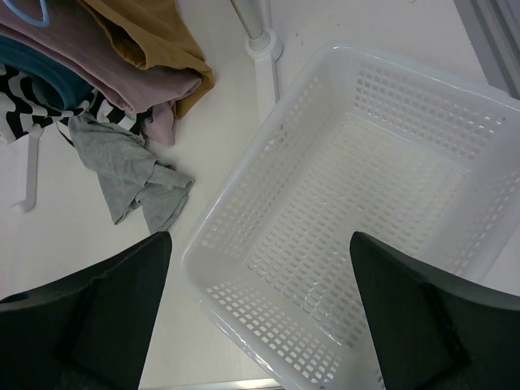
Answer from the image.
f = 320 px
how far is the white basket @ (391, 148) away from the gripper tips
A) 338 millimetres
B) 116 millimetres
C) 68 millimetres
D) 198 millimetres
A) 338 millimetres

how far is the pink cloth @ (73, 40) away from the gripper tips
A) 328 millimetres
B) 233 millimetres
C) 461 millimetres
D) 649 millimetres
A) 328 millimetres

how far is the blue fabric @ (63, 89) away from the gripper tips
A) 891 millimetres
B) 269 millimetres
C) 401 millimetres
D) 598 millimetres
C) 401 millimetres

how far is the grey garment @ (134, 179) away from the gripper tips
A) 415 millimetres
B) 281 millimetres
A) 415 millimetres

